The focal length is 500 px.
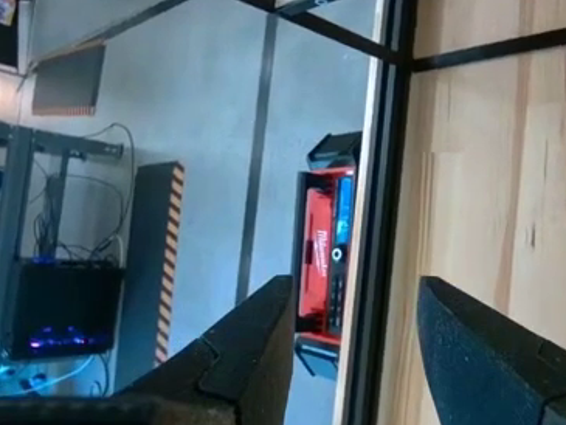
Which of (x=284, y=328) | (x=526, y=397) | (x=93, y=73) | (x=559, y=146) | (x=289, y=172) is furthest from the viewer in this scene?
(x=93, y=73)

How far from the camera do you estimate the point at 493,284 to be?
328mm

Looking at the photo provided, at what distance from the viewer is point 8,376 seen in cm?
356.6

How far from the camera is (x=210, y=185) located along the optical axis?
230.3 centimetres

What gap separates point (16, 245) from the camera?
9.315 feet

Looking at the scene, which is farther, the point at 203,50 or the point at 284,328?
the point at 203,50

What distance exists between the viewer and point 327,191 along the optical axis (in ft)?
3.628

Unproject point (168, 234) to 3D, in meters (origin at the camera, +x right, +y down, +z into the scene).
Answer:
(-0.570, 0.112, 2.565)

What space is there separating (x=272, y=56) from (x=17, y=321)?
188.3 cm

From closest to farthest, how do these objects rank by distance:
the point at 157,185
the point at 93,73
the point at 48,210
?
the point at 157,185 → the point at 48,210 → the point at 93,73

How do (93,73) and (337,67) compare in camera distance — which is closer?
(337,67)

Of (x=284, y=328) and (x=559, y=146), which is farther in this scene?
(x=559, y=146)

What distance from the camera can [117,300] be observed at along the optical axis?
2.949 m

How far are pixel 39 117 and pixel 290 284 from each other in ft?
16.358

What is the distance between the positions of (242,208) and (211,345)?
202.1cm

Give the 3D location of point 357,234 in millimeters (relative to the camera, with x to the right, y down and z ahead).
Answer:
(61, 18, 404)

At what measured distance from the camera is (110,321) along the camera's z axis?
2950 mm

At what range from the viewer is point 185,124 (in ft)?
8.349

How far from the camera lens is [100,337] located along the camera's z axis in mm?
2925

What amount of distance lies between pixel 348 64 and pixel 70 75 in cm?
301.7

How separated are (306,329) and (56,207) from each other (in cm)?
247.2

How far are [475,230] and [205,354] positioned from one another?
1.010 feet

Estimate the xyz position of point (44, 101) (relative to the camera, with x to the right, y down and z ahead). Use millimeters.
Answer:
(-2069, -966, 4496)
